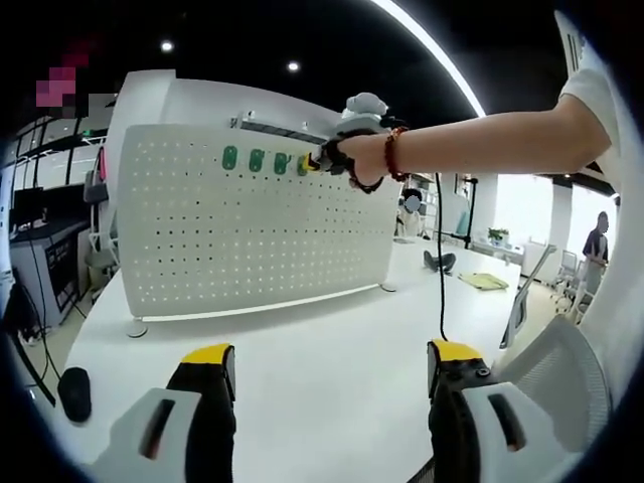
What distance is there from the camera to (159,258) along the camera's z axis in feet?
0.973

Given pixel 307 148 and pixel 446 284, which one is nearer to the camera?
pixel 307 148

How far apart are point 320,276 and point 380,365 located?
0.269 meters

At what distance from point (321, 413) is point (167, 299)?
338 mm

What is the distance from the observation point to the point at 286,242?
44.5 centimetres

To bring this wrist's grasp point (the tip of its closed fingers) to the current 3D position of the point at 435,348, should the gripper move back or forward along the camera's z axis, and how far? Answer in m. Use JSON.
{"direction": "back", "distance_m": 0.030}

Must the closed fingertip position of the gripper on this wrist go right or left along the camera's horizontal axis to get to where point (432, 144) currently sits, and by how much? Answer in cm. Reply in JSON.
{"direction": "right", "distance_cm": 11.3}

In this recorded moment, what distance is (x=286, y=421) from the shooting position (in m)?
0.189

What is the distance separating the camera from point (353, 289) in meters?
0.607

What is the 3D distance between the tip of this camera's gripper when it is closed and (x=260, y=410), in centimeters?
18.9

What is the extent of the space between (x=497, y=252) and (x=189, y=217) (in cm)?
356.3

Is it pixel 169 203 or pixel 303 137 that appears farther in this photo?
pixel 303 137

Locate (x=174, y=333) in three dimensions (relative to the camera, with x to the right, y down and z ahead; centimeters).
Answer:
(-28.2, 16.0, 29.5)

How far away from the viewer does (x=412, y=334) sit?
40.6cm

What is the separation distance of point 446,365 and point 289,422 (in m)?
0.216

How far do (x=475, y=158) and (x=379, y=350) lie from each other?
34.1 centimetres

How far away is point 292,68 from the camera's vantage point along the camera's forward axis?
6.374ft

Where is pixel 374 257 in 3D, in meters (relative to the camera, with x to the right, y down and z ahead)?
(0.143, 0.031, 0.626)

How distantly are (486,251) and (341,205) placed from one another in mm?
3269

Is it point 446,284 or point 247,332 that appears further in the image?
point 446,284

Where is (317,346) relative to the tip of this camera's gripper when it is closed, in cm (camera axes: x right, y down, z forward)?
(-1.5, 12.8, 22.7)

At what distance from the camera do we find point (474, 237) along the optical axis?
9.509 ft

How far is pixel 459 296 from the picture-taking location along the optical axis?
621 millimetres

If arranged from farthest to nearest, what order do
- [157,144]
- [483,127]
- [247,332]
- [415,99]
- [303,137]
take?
[415,99] > [303,137] > [247,332] > [157,144] > [483,127]

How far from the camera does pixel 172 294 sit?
32.2 centimetres

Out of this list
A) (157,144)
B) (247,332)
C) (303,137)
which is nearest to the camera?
(157,144)

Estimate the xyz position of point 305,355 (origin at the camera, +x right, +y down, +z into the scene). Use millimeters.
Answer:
(-36, 183, 323)
